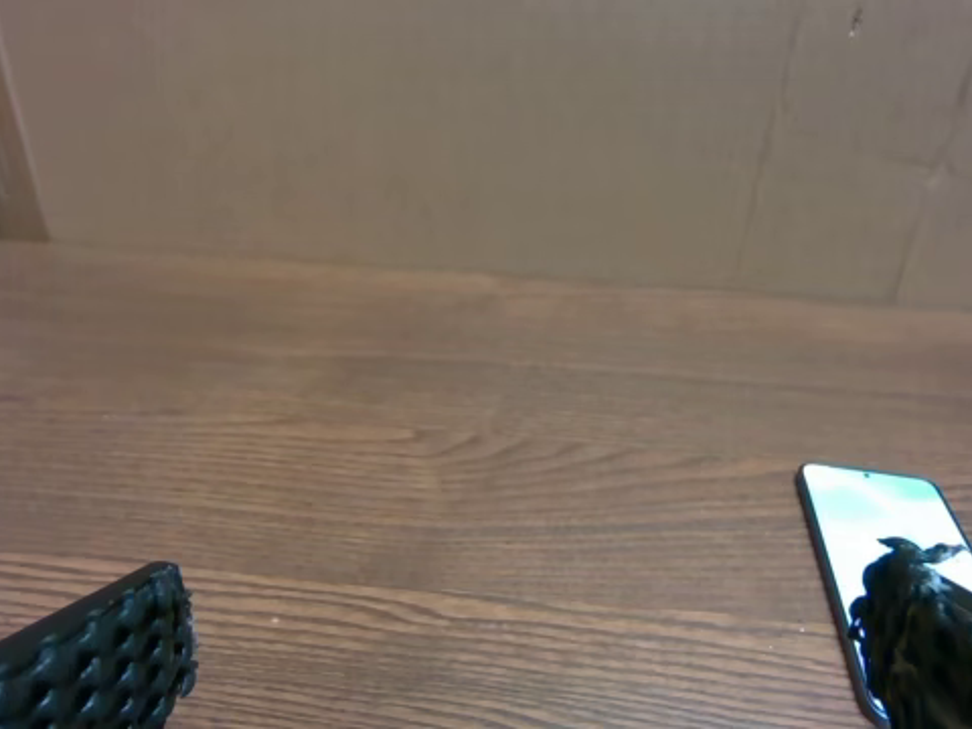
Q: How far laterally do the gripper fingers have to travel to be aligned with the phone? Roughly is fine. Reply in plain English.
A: Measured sideways from the fingers, the position of the phone is 19 cm right.
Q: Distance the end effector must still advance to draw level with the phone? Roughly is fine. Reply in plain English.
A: The axial distance from the jaws to the phone is 21 cm.
